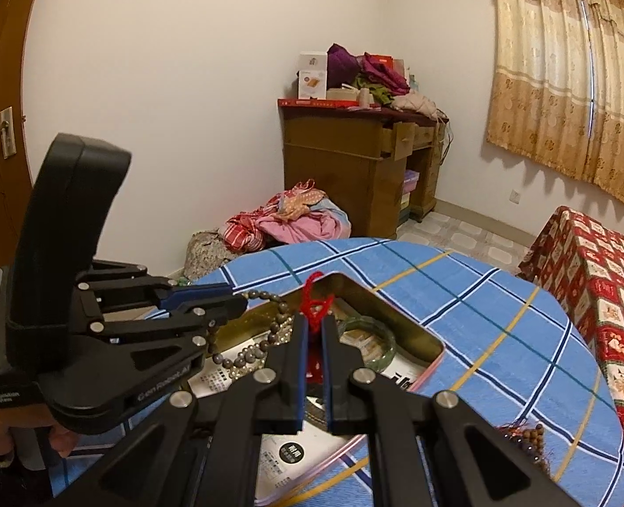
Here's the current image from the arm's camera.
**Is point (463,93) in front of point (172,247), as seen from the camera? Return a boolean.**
false

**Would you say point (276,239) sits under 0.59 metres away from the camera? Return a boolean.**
false

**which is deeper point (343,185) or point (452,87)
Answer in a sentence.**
Out of point (343,185) and point (452,87), the one further from the camera is point (452,87).

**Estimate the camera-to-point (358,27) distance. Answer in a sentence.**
In camera coordinates, point (358,27) has a depth of 1.37 metres.

